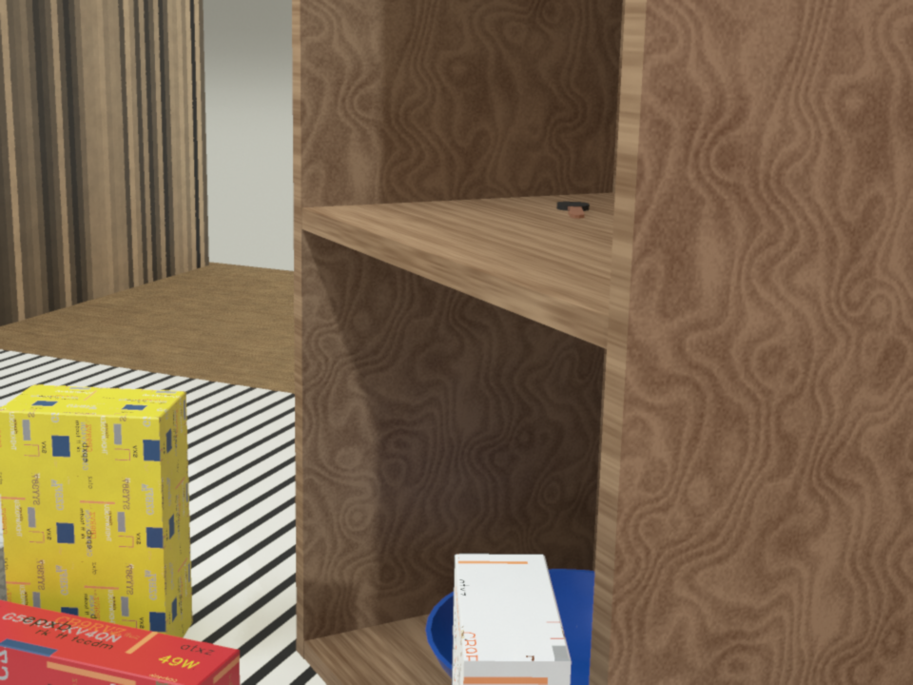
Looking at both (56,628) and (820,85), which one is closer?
(820,85)

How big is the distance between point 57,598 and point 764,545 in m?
0.456

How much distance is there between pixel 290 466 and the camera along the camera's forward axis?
1141mm

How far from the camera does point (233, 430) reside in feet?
4.059

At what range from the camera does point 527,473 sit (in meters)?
0.847

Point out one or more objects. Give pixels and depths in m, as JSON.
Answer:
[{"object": "box", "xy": [98, 504], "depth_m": 0.763}]

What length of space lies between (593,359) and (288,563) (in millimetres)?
275

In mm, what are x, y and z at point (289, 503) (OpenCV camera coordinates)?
(-137, 132, 1053)

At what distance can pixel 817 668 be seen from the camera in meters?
0.552

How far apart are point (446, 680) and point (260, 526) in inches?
11.75

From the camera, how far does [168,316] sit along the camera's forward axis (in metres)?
4.696

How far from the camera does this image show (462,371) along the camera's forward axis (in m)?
0.806

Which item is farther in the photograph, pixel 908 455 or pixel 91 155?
pixel 91 155

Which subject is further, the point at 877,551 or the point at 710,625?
the point at 877,551

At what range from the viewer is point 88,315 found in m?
4.680

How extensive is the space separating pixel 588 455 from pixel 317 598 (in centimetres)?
20.8

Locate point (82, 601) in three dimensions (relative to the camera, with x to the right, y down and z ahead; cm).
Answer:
(-22.7, 15.7, 77.9)

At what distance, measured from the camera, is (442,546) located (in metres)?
0.828
